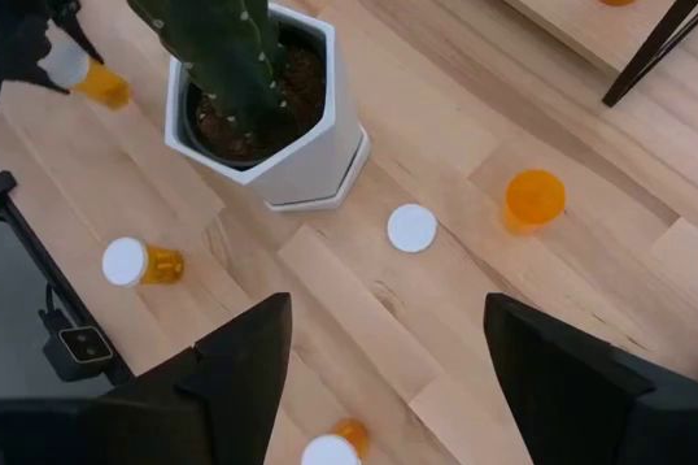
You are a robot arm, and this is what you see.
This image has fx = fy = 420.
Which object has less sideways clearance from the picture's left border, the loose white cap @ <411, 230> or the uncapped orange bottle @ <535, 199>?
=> the loose white cap
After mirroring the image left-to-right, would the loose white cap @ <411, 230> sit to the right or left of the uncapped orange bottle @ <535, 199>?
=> right
